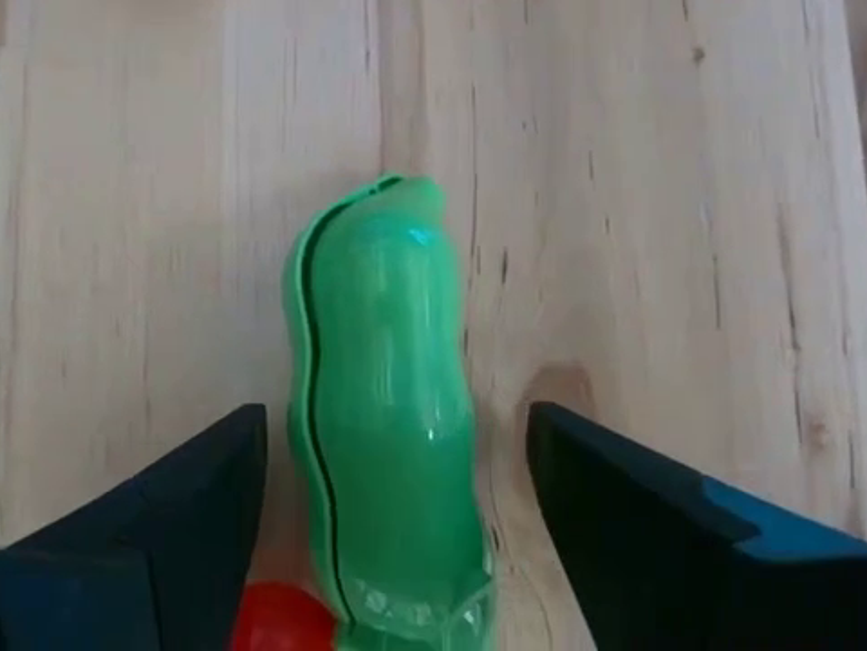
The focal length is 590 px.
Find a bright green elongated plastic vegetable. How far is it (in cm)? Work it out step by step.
Position in the image: (380, 400)
Opposite edges: (290, 429), (471, 408)
Span in the image = √((471 − 290)² + (429 − 408)²) = 182 px
Physical span ≈ 3.0 cm
Depth = focal length × physical span ÷ span in the image = 590 × 3.0 ÷ 182 = 9.7 cm
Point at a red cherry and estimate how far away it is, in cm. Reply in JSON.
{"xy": [284, 617], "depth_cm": 10.5}
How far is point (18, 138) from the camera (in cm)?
12.8
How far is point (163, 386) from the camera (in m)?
0.120
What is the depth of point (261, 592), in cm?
10.8
